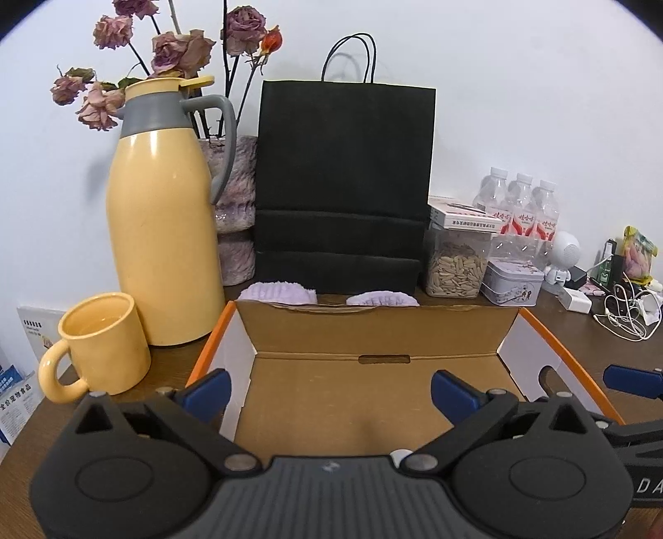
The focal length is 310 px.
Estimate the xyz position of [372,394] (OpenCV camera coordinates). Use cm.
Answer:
(3.9, 9.3, 29.0)

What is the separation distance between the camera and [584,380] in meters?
0.20

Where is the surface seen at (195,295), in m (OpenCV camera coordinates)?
(-0.158, -0.004, 0.334)

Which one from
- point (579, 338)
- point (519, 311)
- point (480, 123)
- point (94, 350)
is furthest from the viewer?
point (480, 123)

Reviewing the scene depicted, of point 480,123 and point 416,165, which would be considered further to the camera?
point 480,123

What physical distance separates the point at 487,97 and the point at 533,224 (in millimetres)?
259

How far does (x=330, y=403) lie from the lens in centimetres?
27.8

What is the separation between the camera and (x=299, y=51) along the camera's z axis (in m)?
0.40

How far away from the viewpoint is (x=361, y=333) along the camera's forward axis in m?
0.32

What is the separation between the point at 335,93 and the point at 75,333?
44.5cm

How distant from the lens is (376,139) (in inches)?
15.15

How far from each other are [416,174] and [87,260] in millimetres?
749

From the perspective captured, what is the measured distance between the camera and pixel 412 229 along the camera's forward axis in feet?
1.43

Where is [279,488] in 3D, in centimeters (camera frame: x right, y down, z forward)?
(-1.0, 3.7, 5.1)

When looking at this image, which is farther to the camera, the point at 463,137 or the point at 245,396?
the point at 463,137

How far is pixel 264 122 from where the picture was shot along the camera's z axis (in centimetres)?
37.9

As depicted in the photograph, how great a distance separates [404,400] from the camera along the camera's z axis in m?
0.28

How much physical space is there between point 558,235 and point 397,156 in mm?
410

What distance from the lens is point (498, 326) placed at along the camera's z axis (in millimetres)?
324

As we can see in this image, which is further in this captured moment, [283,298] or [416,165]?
[416,165]

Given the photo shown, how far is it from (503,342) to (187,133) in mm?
443

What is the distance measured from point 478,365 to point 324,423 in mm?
196

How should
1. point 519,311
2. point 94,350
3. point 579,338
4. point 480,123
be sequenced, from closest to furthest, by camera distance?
1. point 94,350
2. point 519,311
3. point 579,338
4. point 480,123
